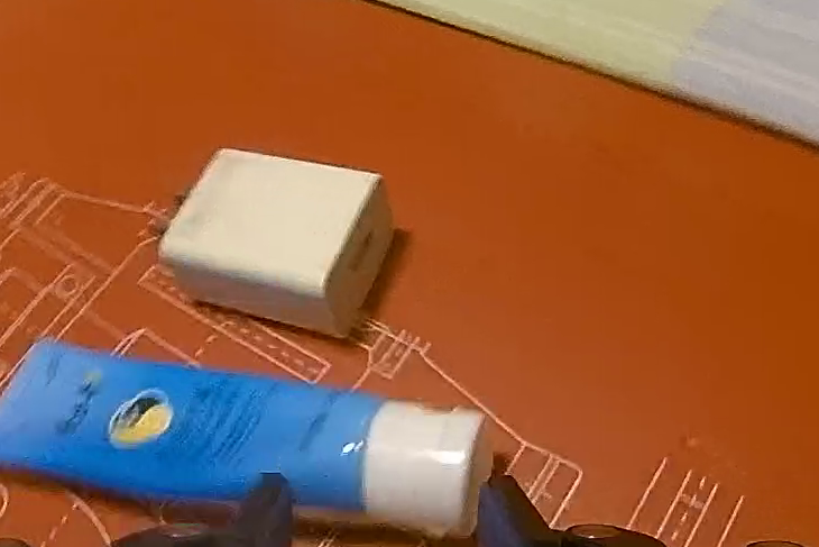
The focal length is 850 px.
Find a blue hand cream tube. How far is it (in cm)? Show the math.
Pixel: (129, 427)
Endpoints: (219, 500), (240, 373)
Apparent size = √((240 - 219)² + (500 - 373)²) = 129 px
Real size ≈ 3.0 cm
Depth = focal length · real size / apparent size = 850 · 3.0 / 129 = 19.8 cm
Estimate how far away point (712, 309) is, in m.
0.208
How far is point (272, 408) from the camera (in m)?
0.185
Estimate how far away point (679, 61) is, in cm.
25.6
